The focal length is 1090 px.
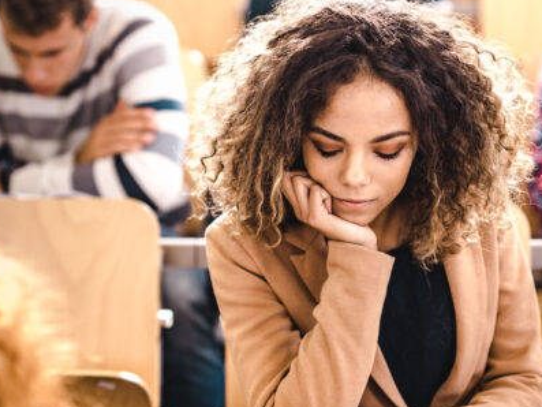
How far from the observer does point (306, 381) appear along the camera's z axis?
139cm

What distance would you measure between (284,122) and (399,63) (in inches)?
6.7

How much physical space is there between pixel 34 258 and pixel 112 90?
666 millimetres

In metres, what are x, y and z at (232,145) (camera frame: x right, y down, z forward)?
(-0.05, -0.08, 1.54)

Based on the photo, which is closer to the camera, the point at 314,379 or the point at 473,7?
the point at 314,379

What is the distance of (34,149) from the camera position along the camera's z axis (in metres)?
2.47

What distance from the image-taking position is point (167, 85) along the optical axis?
2.36 m

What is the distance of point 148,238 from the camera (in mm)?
1842

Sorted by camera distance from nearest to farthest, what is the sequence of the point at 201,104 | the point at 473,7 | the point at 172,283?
the point at 201,104
the point at 172,283
the point at 473,7

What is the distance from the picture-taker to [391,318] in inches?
59.8

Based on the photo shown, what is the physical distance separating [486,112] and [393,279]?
0.27m

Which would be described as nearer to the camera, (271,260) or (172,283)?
(271,260)

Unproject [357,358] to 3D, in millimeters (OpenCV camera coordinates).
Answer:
(110, 198, 1393)

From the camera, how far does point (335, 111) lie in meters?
1.42

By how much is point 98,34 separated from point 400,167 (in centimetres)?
118

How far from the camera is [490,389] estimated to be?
148 cm

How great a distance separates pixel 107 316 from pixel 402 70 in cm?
71

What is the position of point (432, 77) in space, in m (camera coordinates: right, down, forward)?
(0.22, -0.17, 1.48)

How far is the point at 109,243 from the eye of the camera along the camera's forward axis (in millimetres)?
1851

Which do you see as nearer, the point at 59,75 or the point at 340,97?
the point at 340,97

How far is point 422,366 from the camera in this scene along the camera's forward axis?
1.52m

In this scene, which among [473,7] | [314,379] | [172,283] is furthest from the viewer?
[473,7]

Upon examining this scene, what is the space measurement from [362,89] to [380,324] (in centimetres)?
33
